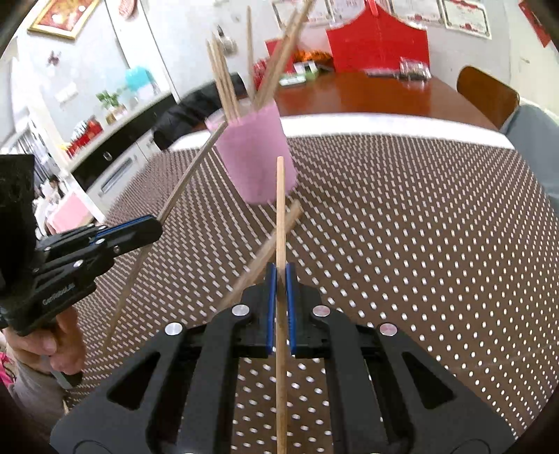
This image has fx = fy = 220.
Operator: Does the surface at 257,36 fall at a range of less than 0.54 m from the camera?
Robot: no
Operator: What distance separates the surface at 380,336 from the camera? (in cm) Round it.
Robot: 6 cm
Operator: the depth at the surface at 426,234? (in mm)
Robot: 174 mm
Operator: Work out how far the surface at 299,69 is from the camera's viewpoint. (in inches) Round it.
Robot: 31 in
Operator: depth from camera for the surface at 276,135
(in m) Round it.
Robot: 0.22 m
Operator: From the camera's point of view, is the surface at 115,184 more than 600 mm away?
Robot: yes
